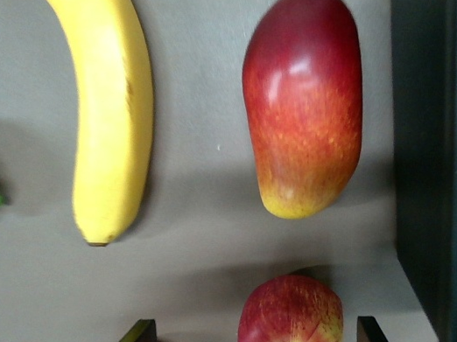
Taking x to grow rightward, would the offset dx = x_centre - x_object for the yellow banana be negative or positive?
positive
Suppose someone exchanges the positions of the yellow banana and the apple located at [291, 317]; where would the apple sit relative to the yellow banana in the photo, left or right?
left
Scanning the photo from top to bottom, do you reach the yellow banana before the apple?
yes
